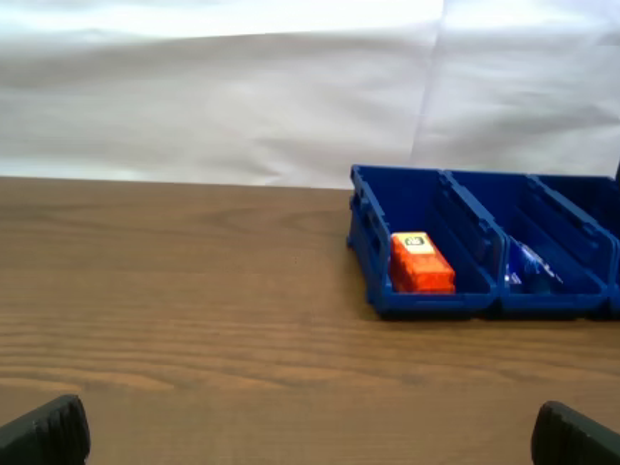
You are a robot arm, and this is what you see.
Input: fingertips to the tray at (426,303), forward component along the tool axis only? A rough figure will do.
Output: About 25 centimeters
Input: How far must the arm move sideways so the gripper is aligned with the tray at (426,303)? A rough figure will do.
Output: Right by 9 centimeters
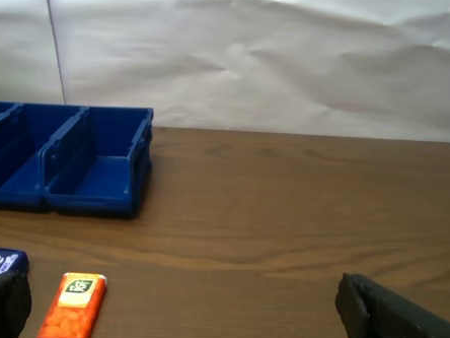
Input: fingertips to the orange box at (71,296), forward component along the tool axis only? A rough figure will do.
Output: About 12 centimeters
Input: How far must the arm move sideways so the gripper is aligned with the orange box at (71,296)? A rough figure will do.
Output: Left by 10 centimeters
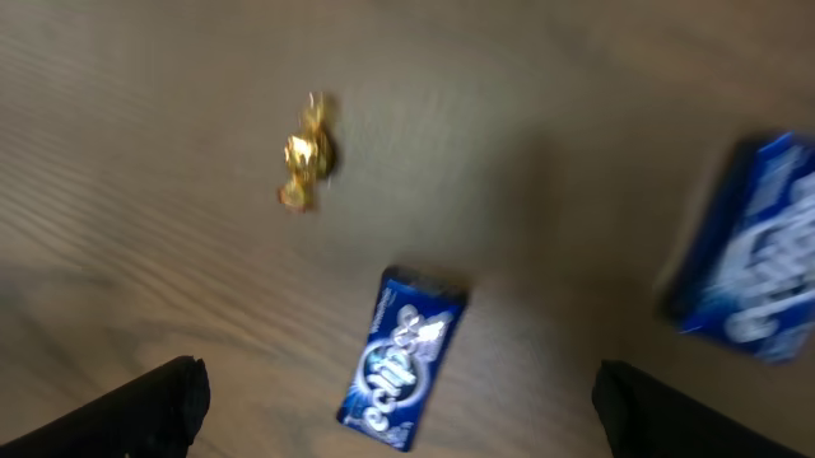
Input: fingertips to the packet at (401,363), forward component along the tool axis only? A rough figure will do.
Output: About 6 centimeters
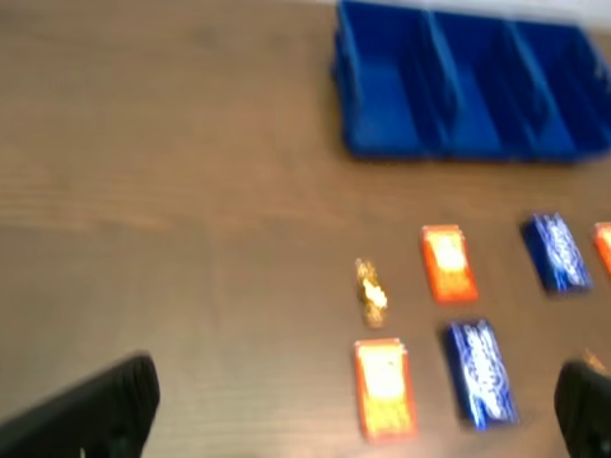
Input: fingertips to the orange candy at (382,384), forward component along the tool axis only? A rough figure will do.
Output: About 16 centimeters
